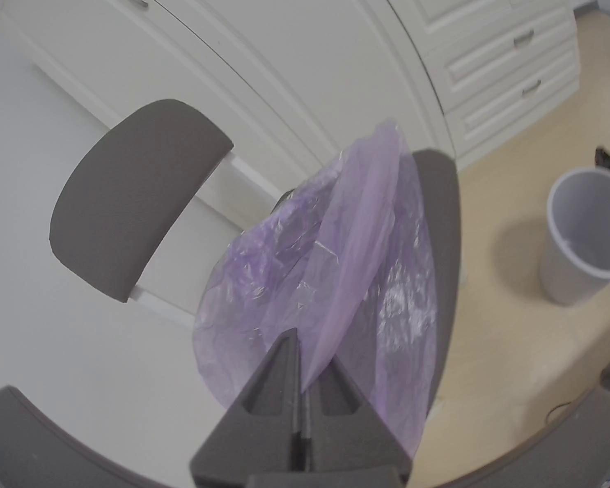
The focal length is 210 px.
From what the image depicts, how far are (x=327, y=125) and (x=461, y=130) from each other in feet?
1.472

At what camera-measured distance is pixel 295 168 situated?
0.629 m

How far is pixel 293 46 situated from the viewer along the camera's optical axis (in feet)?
1.218

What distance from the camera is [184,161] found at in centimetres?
34.8

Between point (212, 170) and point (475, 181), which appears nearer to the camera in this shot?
point (212, 170)

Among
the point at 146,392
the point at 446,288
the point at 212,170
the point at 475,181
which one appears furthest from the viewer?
the point at 475,181

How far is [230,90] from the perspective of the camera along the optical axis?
43.9cm

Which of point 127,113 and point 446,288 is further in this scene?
point 127,113

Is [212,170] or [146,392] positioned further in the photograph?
[146,392]

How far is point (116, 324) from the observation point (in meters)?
0.483

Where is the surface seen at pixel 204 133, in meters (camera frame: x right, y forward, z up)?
(-0.206, 0.372, 0.223)

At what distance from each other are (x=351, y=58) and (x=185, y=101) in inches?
17.44

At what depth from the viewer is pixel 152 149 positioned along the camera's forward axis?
1.007 feet

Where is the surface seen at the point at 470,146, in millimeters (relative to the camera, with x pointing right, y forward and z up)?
(578, 578, 324)

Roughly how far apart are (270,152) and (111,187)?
1.401 feet

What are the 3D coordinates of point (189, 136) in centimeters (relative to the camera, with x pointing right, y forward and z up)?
(-22.8, 35.1, 20.8)

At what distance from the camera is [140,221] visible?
29.5 centimetres

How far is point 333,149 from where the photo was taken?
0.588 meters

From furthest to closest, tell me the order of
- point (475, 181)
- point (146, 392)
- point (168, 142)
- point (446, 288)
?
point (475, 181), point (146, 392), point (168, 142), point (446, 288)

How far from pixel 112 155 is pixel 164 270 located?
526 millimetres

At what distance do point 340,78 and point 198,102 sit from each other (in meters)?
0.377

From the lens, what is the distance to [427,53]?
1.221 feet

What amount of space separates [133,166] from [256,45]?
0.386m
